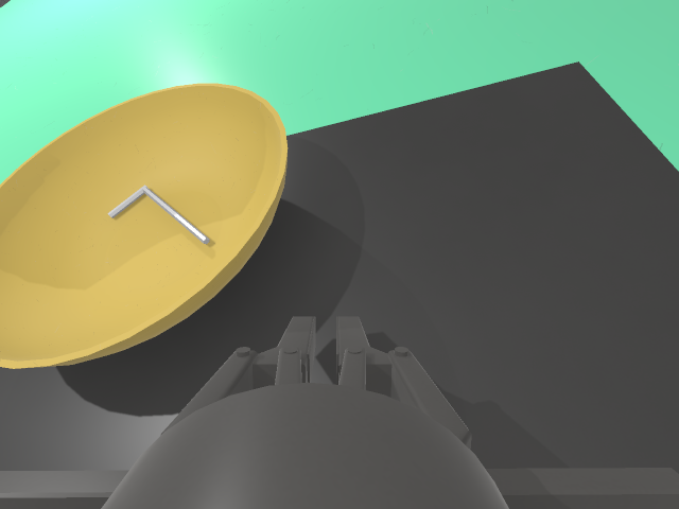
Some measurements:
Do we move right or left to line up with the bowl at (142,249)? left
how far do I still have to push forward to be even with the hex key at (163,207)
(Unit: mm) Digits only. 90
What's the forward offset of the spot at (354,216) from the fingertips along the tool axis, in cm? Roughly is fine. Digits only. 6
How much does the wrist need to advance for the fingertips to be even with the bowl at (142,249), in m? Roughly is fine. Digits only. 0.07
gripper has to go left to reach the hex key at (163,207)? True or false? true
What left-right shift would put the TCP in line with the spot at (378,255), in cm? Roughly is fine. 3 to the right
